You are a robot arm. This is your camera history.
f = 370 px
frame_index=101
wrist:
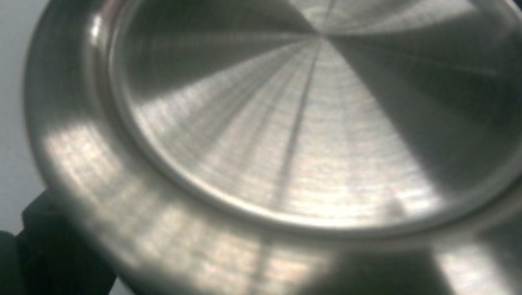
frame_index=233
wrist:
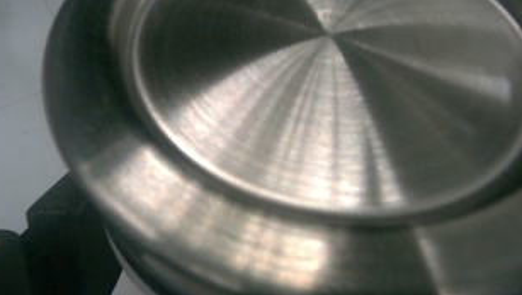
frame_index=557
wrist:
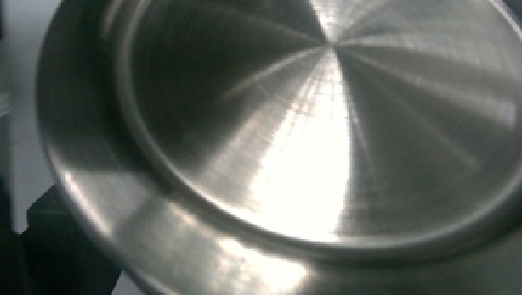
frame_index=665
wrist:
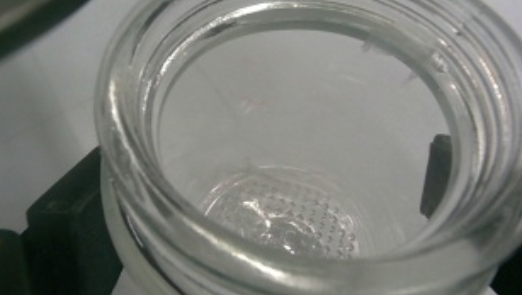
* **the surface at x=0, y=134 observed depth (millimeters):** 235
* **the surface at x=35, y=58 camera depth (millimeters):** 274
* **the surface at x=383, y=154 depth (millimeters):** 208
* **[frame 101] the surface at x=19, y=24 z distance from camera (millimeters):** 199
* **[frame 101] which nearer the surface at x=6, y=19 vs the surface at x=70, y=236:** surface at x=70, y=236
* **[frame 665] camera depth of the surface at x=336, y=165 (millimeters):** 201
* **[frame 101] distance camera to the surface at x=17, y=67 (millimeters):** 184
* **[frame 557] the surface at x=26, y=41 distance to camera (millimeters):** 271
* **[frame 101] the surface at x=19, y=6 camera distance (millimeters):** 207
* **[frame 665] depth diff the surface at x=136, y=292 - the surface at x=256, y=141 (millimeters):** -31
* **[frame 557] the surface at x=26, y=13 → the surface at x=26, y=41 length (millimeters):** 34
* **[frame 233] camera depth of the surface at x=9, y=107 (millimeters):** 210
